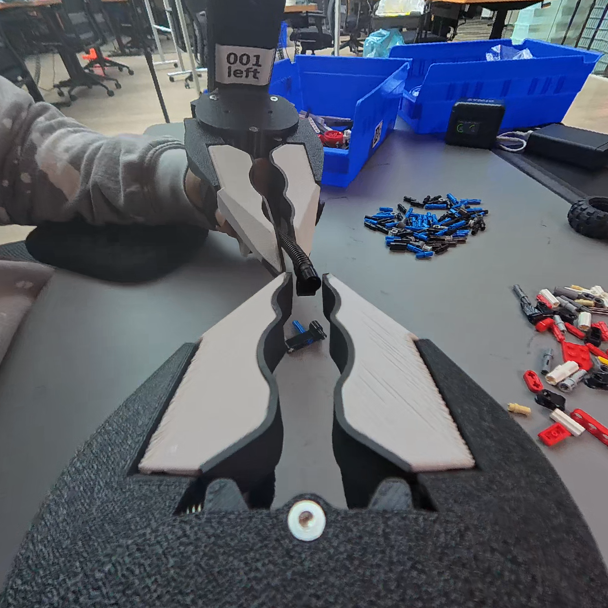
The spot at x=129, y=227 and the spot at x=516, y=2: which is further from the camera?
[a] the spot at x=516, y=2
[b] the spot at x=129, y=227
[a]

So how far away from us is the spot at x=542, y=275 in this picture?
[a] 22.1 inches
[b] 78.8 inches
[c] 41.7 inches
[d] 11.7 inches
[d]

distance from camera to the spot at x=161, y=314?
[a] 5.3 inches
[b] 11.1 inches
[b]

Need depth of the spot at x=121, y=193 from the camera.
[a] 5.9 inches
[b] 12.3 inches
[b]

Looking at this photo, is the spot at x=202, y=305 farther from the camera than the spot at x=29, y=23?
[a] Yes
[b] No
[b]

